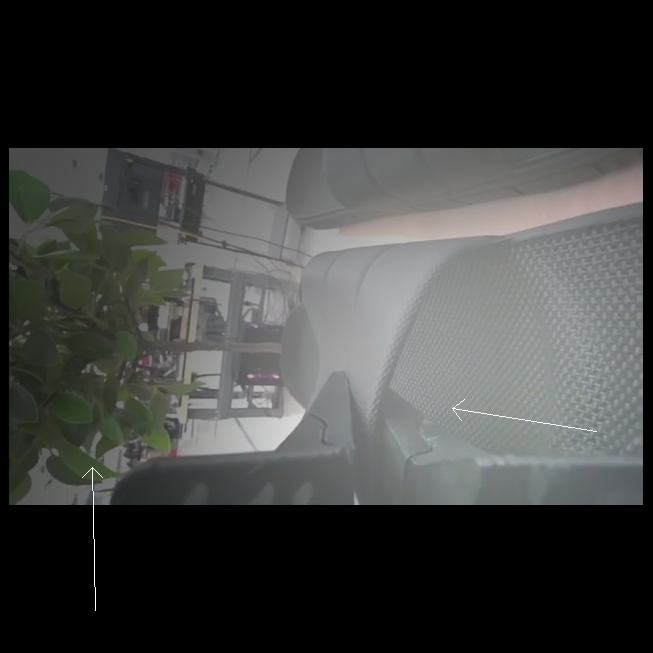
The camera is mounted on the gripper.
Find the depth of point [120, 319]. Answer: About 0.22 m
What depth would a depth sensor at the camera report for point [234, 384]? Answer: About 2.51 m
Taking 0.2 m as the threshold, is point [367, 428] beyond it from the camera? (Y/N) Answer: N
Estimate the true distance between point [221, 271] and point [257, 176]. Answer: About 1.45 m
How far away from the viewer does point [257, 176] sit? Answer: About 3.33 m
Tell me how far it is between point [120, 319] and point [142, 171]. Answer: About 2.62 m
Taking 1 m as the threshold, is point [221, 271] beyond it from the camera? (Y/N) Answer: Y
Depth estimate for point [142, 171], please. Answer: About 2.26 m
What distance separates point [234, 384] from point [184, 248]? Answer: About 1.13 m
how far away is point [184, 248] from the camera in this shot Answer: About 2.51 m
